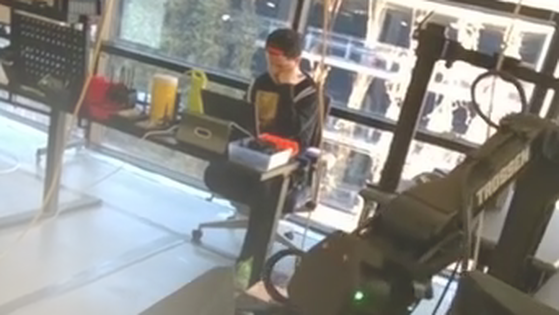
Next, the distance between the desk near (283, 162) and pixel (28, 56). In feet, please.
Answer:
Best guess: 4.1 feet.
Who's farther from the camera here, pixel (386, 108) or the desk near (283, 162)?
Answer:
Pixel (386, 108) is more distant.
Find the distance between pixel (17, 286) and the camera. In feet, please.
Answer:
8.1 feet, roughly.
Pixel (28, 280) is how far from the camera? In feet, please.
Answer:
The camera is 8.3 feet from pixel (28, 280).
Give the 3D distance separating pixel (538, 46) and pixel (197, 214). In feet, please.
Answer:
That's roughly 8.5 feet.
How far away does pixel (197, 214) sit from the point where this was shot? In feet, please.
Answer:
13.0 feet or so.
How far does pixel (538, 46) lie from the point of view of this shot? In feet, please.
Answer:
Roughly 10.7 feet.
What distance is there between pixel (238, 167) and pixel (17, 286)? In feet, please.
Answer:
4.0 feet
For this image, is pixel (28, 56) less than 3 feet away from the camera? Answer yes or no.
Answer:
no
